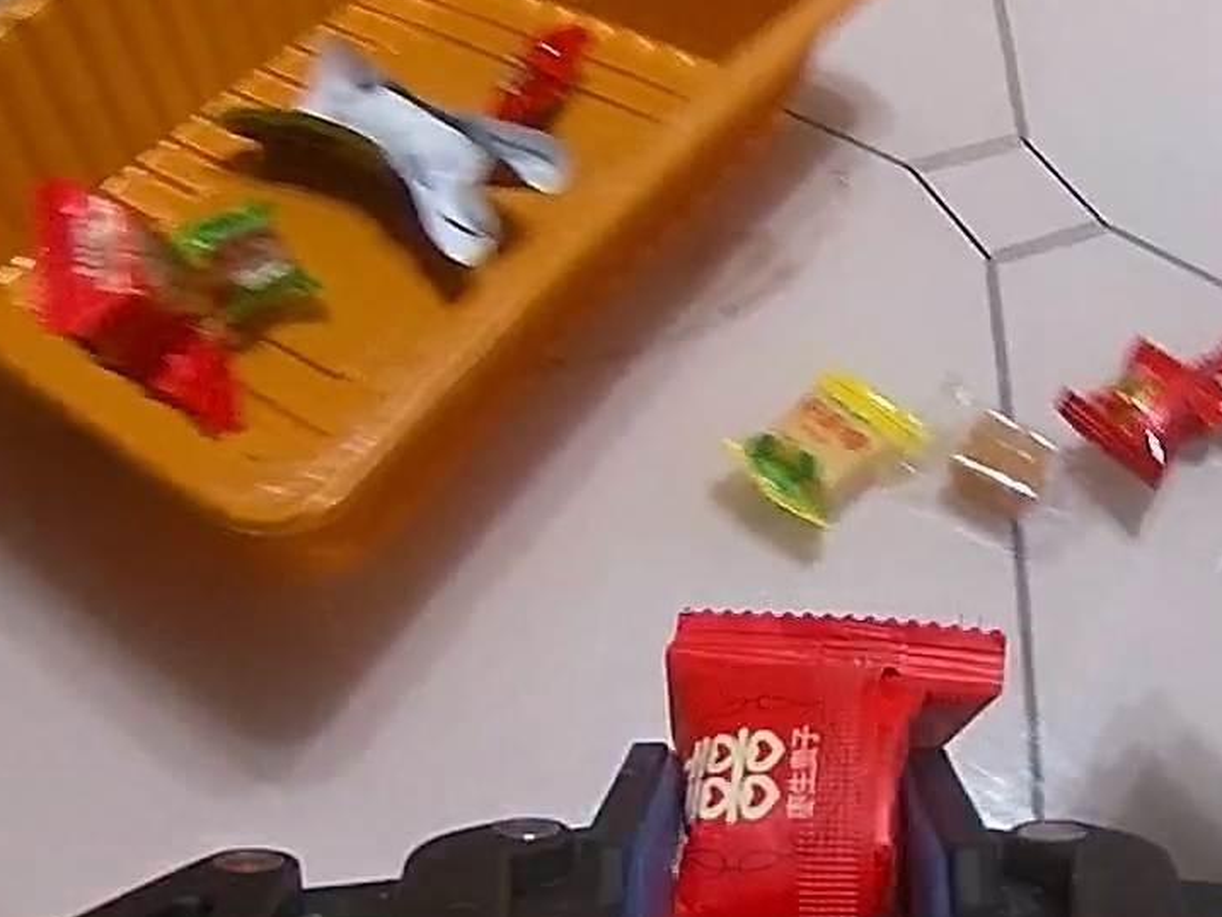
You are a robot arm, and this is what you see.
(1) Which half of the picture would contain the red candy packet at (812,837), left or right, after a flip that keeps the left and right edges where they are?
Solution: Right.
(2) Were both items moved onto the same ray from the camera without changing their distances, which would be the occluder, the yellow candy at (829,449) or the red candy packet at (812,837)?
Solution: The red candy packet.
